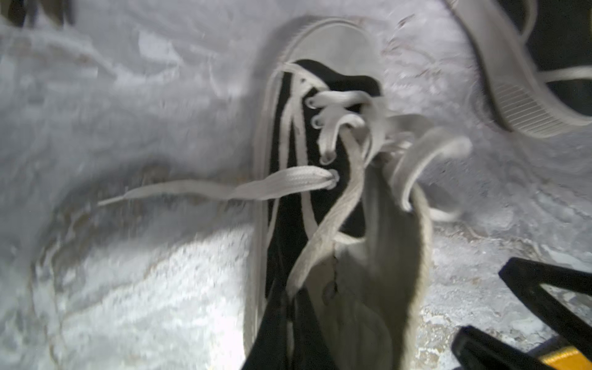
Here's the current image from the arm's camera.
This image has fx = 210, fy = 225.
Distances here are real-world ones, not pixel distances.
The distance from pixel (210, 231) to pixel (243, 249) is 2.8 cm.
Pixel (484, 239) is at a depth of 20.3 cm.
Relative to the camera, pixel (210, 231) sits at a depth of 15.8 cm.
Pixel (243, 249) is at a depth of 16.2 cm.
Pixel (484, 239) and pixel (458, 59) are 17.4 cm apart.
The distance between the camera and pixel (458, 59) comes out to 21.7 cm.
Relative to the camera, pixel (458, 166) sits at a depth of 20.5 cm.
